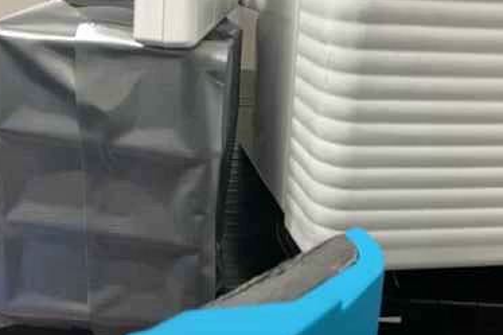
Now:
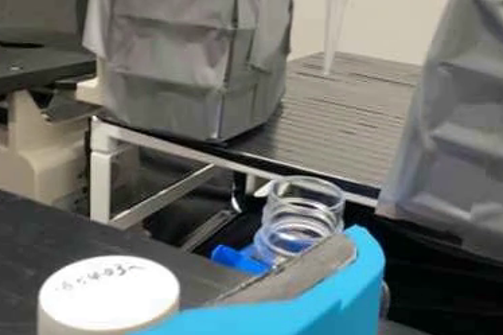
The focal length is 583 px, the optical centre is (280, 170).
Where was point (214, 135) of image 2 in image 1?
out of view
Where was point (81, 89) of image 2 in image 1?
out of view
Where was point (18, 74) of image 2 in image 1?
out of view
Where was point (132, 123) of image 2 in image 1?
out of view
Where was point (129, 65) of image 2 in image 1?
out of view
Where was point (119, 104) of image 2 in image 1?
out of view
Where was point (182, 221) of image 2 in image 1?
out of view
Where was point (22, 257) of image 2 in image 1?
out of view
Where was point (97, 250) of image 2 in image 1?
out of view
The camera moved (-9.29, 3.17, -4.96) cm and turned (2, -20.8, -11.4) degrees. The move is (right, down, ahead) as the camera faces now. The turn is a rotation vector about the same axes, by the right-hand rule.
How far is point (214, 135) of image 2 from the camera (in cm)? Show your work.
Match in image 1: out of view, so can't triangulate
Estimated depth ≈ 36.3 cm
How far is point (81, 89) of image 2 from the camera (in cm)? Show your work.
Match in image 1: out of view, so can't triangulate
Estimated depth ≈ 42.5 cm
